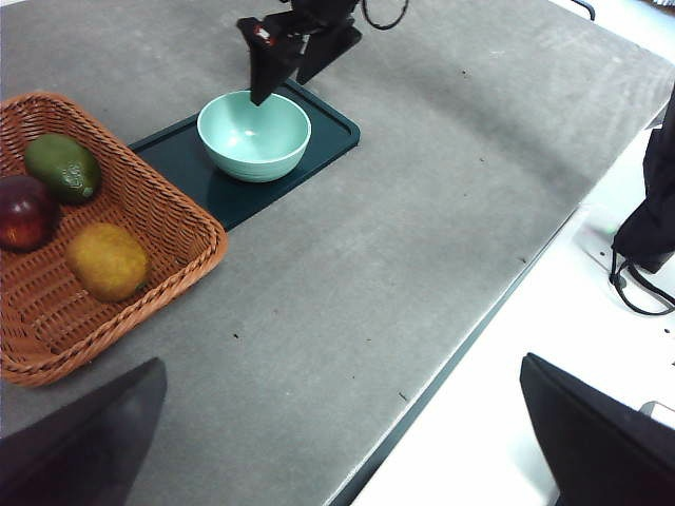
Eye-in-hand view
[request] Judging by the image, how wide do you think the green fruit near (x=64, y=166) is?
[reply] It measures about 49 mm.
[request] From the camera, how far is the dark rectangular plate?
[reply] It's about 612 mm away.
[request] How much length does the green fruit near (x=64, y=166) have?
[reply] Maybe 76 mm.
